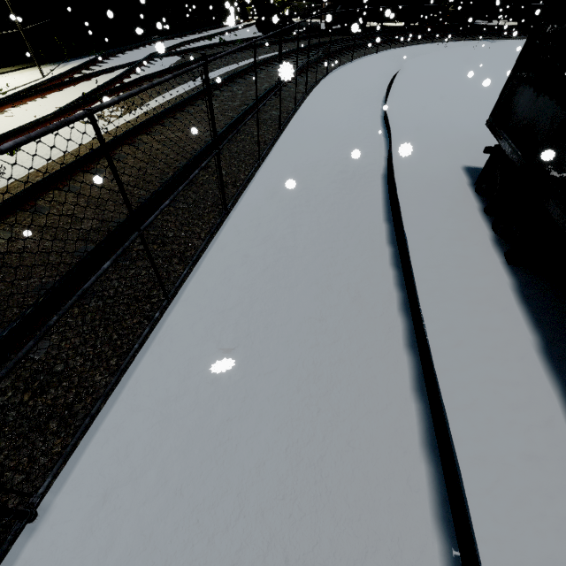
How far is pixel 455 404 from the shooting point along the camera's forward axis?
257 centimetres

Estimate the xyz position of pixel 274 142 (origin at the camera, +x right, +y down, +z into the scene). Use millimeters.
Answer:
(-212, -3543, 7152)

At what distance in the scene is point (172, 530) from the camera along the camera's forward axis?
2055mm

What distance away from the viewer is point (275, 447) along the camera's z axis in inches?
102

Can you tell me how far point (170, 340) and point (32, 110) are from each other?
952 cm

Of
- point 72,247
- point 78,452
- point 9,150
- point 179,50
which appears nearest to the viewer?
point 9,150

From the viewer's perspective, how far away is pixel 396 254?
478cm

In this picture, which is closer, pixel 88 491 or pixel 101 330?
pixel 88 491

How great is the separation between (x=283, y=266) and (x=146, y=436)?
101 inches

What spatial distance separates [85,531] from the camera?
2.03 m

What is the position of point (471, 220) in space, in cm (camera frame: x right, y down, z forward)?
(311, -103, 466)

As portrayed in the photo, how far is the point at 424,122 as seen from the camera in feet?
26.7

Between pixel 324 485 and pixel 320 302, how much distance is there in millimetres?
2054

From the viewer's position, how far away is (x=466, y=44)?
21969mm

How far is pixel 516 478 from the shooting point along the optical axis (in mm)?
2193

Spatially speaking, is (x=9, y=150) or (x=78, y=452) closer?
(x=9, y=150)

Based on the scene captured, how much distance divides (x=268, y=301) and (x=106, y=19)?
2300cm

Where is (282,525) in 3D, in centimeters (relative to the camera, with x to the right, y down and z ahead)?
(0, 195, 227)

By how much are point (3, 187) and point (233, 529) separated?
690 centimetres

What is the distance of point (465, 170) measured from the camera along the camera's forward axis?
6008 mm

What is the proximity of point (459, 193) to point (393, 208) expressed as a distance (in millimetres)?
1342

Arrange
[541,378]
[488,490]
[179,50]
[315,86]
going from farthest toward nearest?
1. [179,50]
2. [315,86]
3. [541,378]
4. [488,490]

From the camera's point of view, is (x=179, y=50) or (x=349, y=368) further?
(x=179, y=50)
